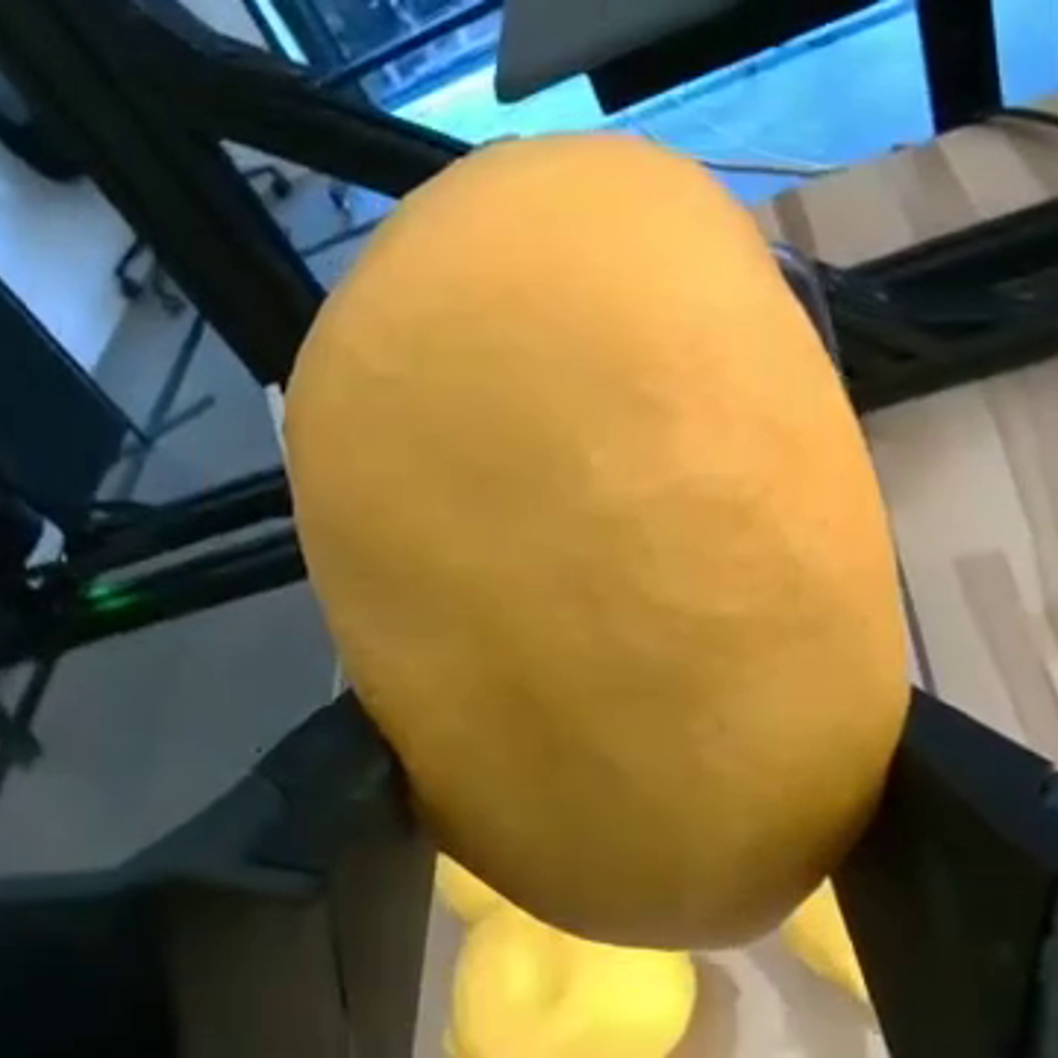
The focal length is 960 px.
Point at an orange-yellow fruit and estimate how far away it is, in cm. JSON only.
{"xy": [592, 527], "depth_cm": 7.4}
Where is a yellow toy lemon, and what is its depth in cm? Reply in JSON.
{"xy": [559, 997], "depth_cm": 23.9}
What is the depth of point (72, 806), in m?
1.71
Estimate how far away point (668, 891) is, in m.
0.08
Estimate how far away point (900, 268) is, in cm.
40.3
